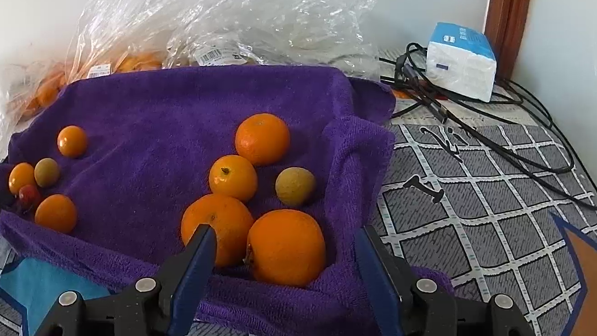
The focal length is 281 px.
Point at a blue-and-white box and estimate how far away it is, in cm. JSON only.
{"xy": [462, 62], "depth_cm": 26.1}
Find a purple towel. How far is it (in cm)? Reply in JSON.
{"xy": [172, 122], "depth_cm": 25.0}
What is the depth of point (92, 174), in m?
0.200
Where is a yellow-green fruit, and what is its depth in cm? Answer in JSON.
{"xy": [295, 186], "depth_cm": 16.7}
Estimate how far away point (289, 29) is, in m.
0.324
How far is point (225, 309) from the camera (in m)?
0.111
